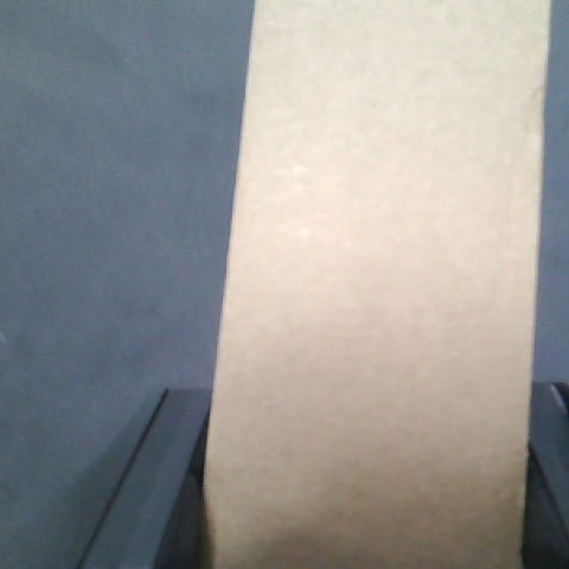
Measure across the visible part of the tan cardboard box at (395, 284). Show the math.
Real span ≈ 4.6 cm
Edge pixels: (228, 276), (535, 292)
Span in the image = √((535 − 228)² + (292 − 276)²) = 307 px
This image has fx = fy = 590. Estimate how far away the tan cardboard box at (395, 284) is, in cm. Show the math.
Distance = focal length × real span ÷ span in the image = 590 × 4.6 ÷ 307 = 8.8 cm
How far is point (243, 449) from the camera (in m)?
0.086
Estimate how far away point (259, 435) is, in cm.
8.6
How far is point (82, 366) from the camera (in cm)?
39.9
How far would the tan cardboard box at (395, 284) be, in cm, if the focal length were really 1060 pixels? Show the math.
Distance = focal length × real span ÷ span in the image = 1060 × 4.6 ÷ 307 = 15.9 cm
